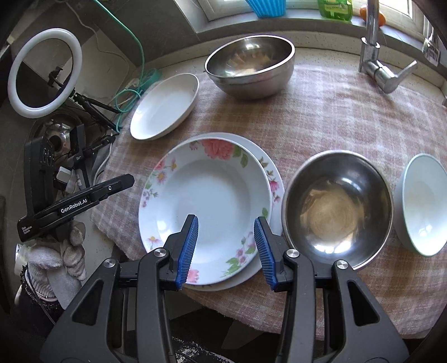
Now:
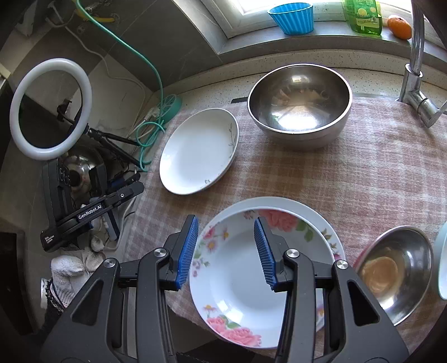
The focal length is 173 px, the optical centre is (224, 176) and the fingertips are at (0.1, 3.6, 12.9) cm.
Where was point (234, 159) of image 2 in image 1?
[193, 111]
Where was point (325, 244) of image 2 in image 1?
[261, 170]
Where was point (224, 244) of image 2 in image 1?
[172, 174]
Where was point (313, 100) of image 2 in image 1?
[263, 63]
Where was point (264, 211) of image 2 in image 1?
[206, 141]
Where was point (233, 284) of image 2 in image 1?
[178, 214]
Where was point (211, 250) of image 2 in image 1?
[161, 181]
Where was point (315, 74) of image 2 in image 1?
[268, 41]
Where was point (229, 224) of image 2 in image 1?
[177, 156]
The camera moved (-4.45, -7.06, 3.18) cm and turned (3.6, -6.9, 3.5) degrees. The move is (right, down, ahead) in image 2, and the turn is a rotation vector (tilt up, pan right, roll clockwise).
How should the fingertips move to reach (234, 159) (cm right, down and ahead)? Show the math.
Match in image 1: (193, 111)
Lens distortion: too large to triangulate
Estimated depth ≈ 28.7 cm
Right of the camera ≈ 1.8 cm
Down from the camera ≈ -2.9 cm
Offset = (right, down, depth) − fingertips = (1.8, -2.9, 28.7) − (0.1, 3.6, 12.9) = (1.7, -6.5, 15.8) cm
Between the fingers? no
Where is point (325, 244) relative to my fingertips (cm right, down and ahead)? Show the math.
Match in image 1: (261, 170)
Lens distortion: too large to triangulate
Estimated depth ≈ 14.0 cm
Right of the camera ≈ 10.0 cm
Down from the camera ≈ 6.7 cm
Offset = (right, down, depth) − fingertips = (10.0, 6.7, 14.0) − (0.1, 3.6, 12.9) = (9.9, 3.1, 1.1) cm
Between the fingers? no
